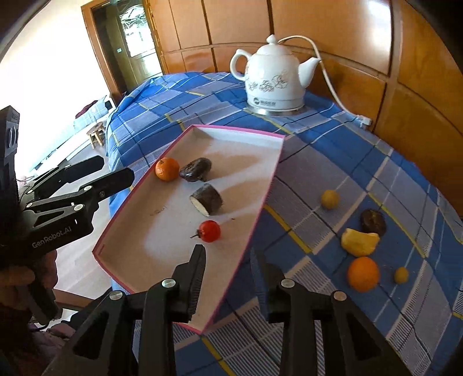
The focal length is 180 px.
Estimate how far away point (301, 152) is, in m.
0.288
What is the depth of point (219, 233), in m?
0.203
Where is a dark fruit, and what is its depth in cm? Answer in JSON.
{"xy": [372, 219], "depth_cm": 18.1}
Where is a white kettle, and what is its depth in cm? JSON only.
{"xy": [275, 80], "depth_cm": 30.6}
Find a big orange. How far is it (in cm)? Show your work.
Position in the image: (167, 167)
Endpoints: (167, 157), (167, 181)
Span in the image = 181 - 157 = 24 px
Physical span ≈ 3.8 cm
Distance = focal length · physical span / span in the image = 180 · 3.8 / 24 = 28.5 cm
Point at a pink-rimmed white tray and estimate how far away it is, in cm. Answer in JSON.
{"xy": [145, 240], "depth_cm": 22.5}
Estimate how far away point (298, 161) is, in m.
0.278
